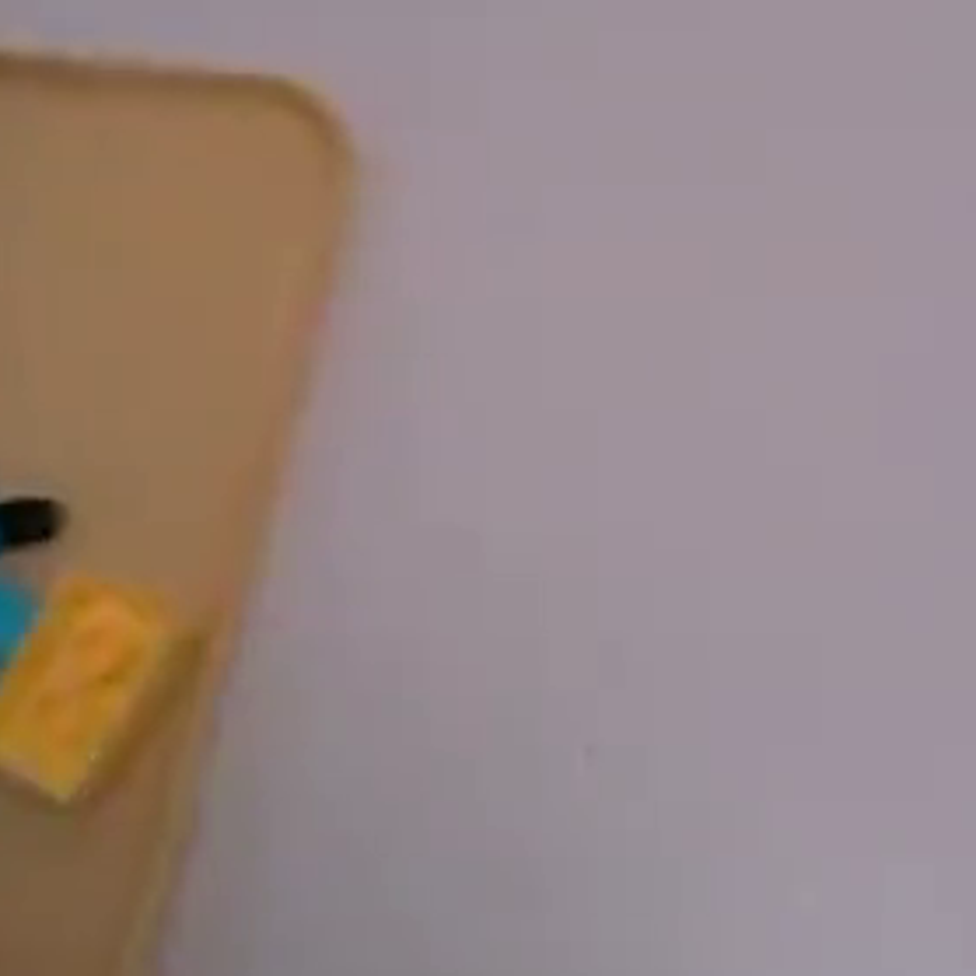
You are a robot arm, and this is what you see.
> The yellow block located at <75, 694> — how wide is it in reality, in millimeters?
35 millimeters
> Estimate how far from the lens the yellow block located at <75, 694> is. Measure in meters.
0.318 meters
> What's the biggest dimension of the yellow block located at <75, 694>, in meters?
0.051 meters
